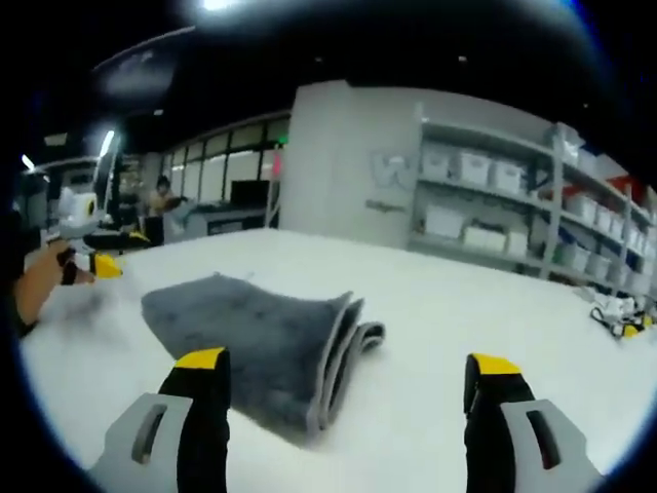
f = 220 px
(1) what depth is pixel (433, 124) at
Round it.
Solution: 164 centimeters
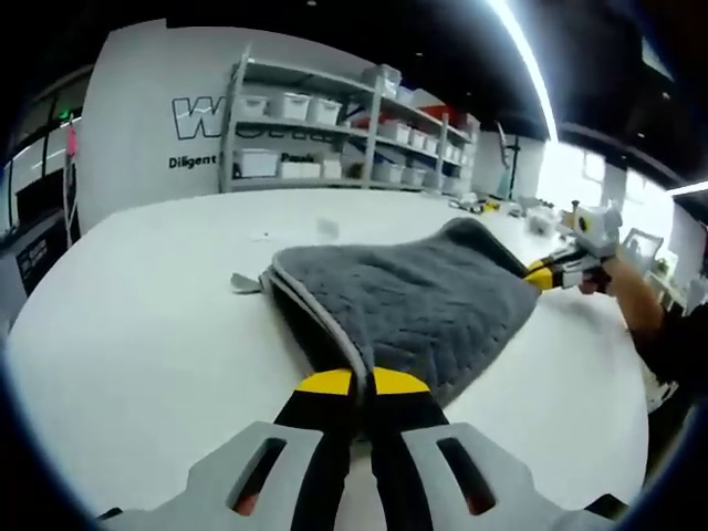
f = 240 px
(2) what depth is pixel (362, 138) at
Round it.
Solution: 301 centimeters
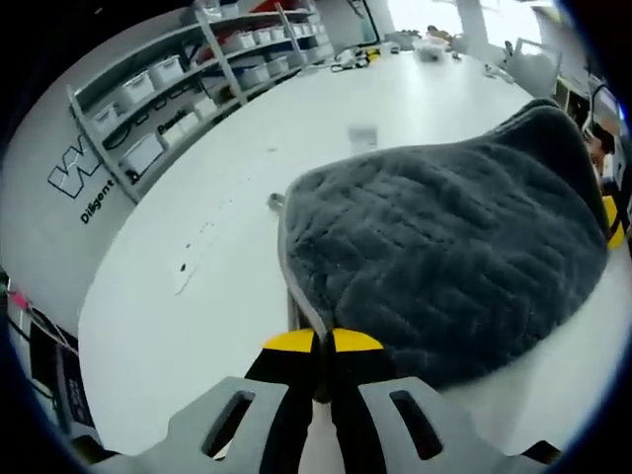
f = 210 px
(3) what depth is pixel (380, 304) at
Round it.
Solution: 11 centimeters
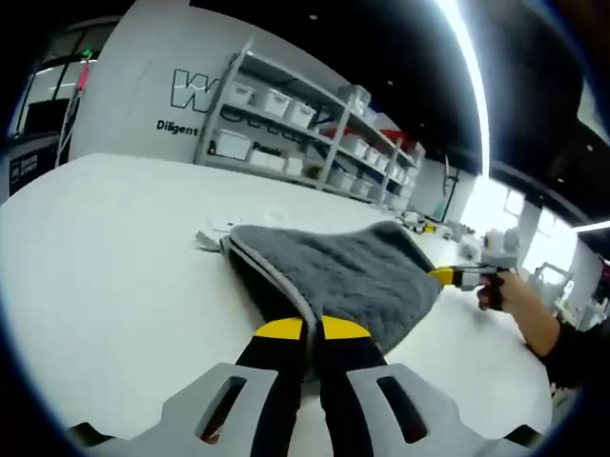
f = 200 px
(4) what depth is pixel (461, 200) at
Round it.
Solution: 435 centimeters
